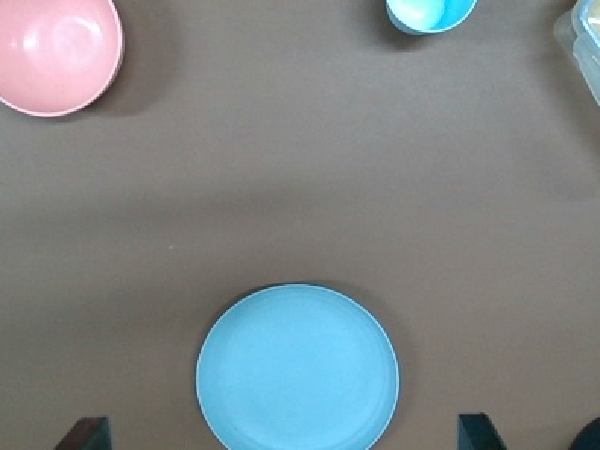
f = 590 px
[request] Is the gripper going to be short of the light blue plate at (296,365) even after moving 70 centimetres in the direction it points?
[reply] no
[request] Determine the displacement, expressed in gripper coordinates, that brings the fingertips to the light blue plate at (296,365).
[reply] left 1.5 centimetres; down 14.9 centimetres; forward 42.1 centimetres
